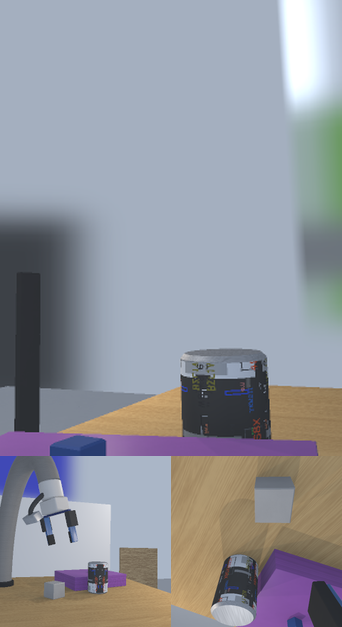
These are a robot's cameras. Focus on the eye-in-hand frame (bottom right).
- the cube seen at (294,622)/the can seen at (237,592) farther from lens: The cube
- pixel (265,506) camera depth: 202 mm
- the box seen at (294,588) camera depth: 297 mm
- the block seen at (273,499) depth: 196 mm
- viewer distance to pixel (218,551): 318 mm
